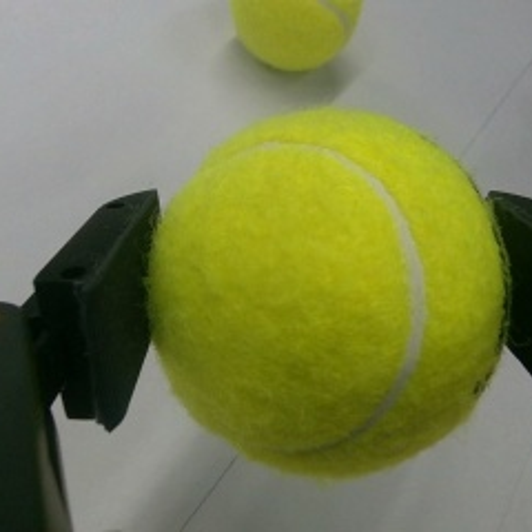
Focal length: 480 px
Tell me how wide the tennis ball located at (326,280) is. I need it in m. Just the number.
0.066

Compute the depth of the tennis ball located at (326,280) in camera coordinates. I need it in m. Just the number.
0.076

